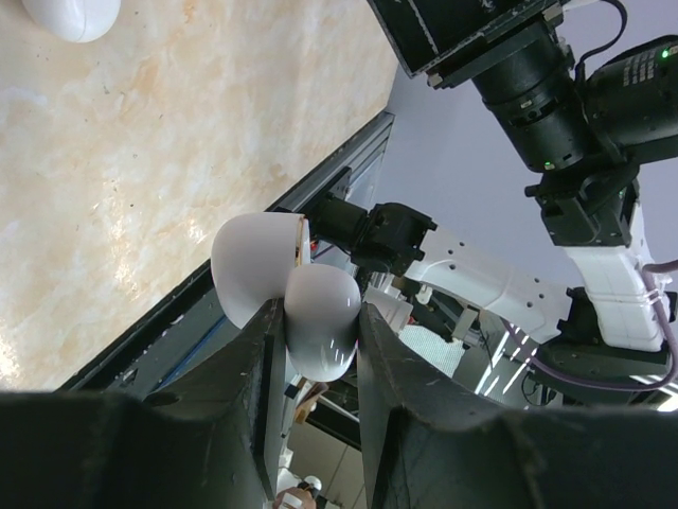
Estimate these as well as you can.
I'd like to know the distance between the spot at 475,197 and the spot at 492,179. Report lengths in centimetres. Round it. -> I'd say 5 centimetres.
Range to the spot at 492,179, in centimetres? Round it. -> 84 centimetres from the camera.
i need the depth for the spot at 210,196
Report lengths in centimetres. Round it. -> It's roughly 36 centimetres from the lens.
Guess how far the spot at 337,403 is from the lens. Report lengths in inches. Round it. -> It's 185 inches away.
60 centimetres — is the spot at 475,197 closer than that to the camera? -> No.
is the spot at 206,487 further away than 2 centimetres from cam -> Yes.
